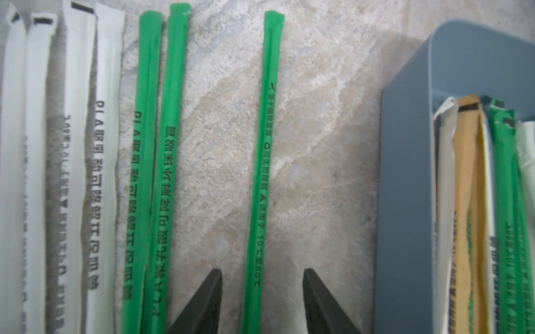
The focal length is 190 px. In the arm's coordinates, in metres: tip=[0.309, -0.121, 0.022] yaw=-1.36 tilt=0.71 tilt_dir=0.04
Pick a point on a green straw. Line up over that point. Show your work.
Green straw: at (138, 227)
Going straight down, the gripper lands at: (262, 272)
Gap right in the image ≈ -0.065 m
Gap up in the image ≈ 0.022 m
Image right, in the arm's axes = (cos(yaw), sin(yaw)) = (cos(-1.36), sin(-1.36)) = (0.209, -0.978)
Image up, in the arm's axes = (-sin(yaw), cos(yaw)) = (0.978, 0.209)
Move = gap right × image right + gap up × image up = -0.065 × (0.209, -0.978) + 0.022 × (0.978, 0.209) = (0.008, 0.068) m
Target = tip + move = (0.309, -0.121) + (0.008, 0.068) = (0.317, -0.053) m
Length of the move = √(0.008² + 0.068²) = 0.068 m
Lined up already (within 0.02 m)? 0.068 ≥ 0.02, so no
